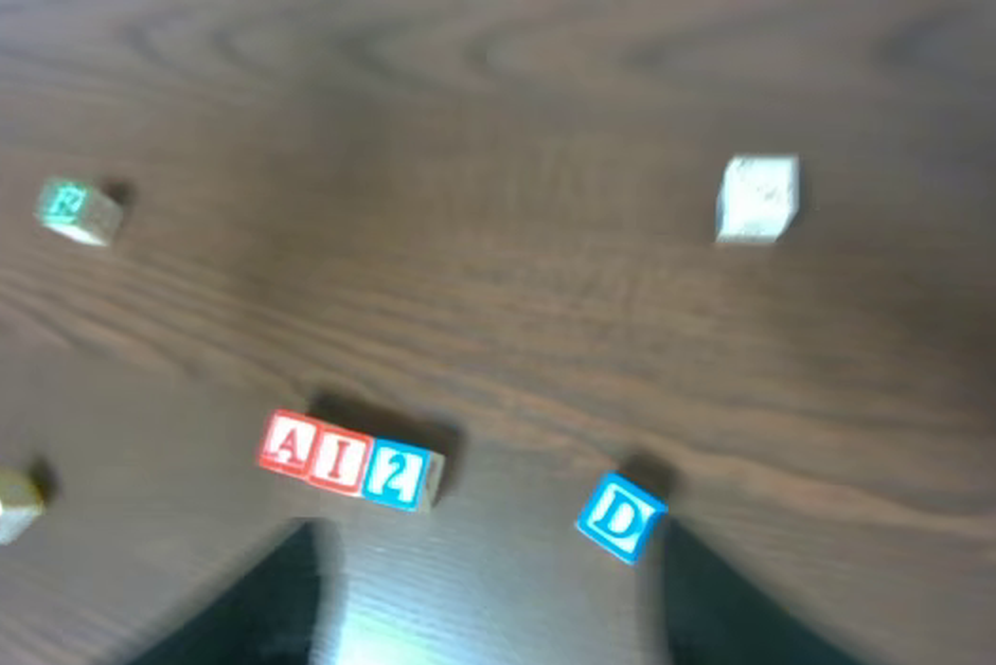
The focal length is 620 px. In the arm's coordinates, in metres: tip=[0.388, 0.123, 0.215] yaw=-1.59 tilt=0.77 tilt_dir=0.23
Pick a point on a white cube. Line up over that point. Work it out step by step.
White cube: at (758, 197)
Spot straight below the gripper: (585, 546)
Error right in the picture ~ 0.094 m
Error up in the picture ~ 0.163 m
Picture right, in the arm's axes = (cos(yaw), sin(yaw)) = (cos(-1.59), sin(-1.59)) = (-0.019, -1.000)
Picture up, in the arm's axes = (-sin(yaw), cos(yaw)) = (1.000, -0.019)
Move = error right * picture right + error up * picture up = 0.094 * (-0.019, -1.000) + 0.163 * (1.000, -0.019) = (0.161, -0.097) m
Target = tip + move = (0.388, 0.123) + (0.161, -0.097) = (0.549, 0.026) m
Length of the move = sqrt(0.161**2 + (-0.097)**2) = 0.188 m
Lined up before the move (within 0.02 m)? 0.188 >= 0.02, so no
